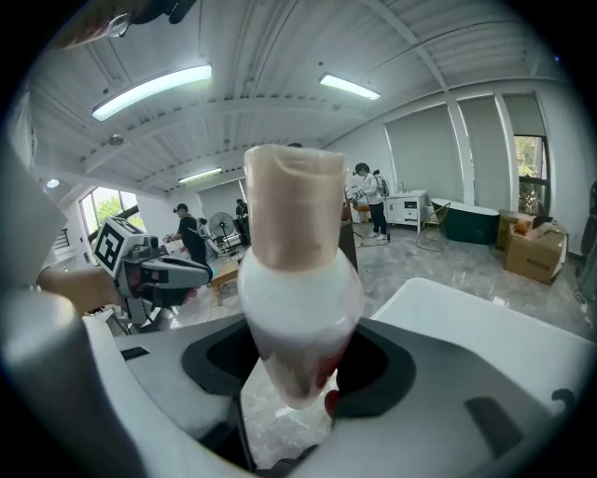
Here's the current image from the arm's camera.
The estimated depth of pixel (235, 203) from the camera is 4.90 m.
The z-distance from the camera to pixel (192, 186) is 4.11 m.
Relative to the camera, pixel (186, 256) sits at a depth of 3.69 m.
